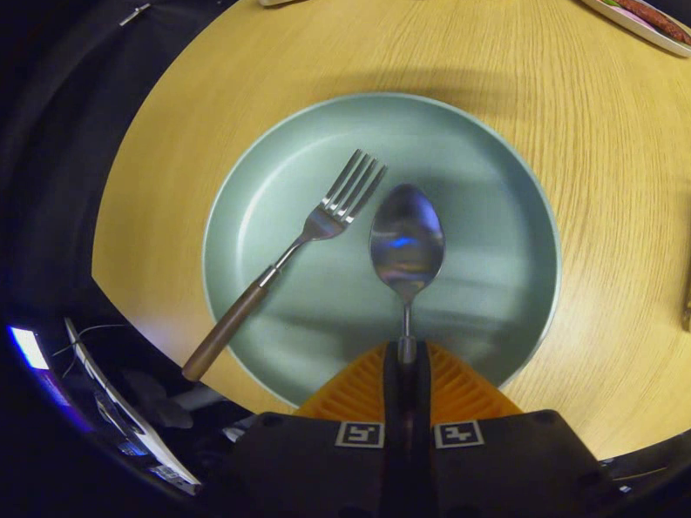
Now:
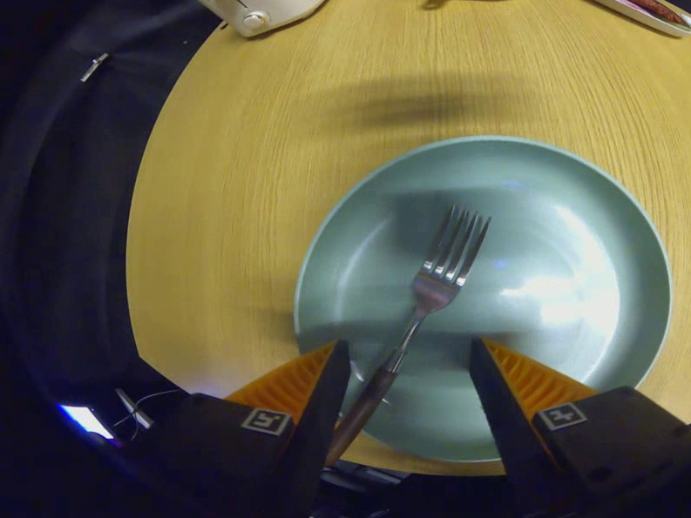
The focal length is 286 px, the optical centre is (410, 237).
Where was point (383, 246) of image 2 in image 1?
[292, 181]
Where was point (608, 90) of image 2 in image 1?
[557, 79]
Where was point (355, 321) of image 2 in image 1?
[256, 244]
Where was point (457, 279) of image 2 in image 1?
[347, 217]
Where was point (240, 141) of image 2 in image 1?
[225, 91]
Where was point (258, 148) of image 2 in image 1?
[235, 97]
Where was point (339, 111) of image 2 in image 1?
[304, 73]
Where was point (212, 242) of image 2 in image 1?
[177, 170]
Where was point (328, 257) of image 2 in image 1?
[247, 183]
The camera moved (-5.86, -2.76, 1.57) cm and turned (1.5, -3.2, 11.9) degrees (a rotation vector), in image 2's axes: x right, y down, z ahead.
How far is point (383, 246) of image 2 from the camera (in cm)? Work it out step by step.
Match in image 1: (292, 181)
Lens distortion: too large to triangulate
Estimated depth ≈ 16.2 cm
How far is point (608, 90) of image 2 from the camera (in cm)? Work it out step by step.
Match in image 1: (557, 79)
Lens distortion: too large to triangulate
Estimated depth ≈ 14.7 cm
